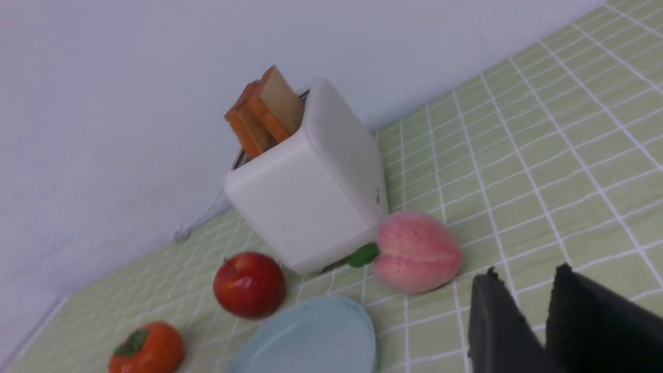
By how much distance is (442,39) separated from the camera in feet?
2.376

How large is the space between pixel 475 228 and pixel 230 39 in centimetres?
51.2

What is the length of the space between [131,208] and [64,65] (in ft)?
1.003

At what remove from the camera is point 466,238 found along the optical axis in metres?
0.462

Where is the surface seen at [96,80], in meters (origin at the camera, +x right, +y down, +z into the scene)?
(-0.426, -0.199, 0.822)

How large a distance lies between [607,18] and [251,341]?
1.979ft

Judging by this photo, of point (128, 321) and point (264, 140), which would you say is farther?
point (128, 321)

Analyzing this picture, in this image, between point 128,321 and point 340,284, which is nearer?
point 340,284

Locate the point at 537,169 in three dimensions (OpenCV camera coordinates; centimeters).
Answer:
(19.8, -2.6, 47.7)

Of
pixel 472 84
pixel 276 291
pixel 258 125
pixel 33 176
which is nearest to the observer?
pixel 258 125

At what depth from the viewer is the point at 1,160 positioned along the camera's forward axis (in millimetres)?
944

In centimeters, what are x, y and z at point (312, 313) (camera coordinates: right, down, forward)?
(-3.0, 12.5, 49.5)

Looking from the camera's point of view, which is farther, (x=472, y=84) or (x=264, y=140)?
(x=472, y=84)

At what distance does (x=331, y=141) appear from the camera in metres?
0.474

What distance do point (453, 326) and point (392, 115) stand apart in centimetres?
47.8

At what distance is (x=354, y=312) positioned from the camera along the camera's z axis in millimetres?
457

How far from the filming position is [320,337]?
468mm

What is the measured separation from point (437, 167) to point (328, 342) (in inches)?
10.38

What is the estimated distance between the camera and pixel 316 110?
0.494 m

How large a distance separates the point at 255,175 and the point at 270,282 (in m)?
0.132

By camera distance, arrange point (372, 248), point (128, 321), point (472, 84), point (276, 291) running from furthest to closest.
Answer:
point (128, 321), point (472, 84), point (276, 291), point (372, 248)

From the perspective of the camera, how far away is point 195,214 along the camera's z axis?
0.963 m

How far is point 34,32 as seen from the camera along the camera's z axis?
785mm
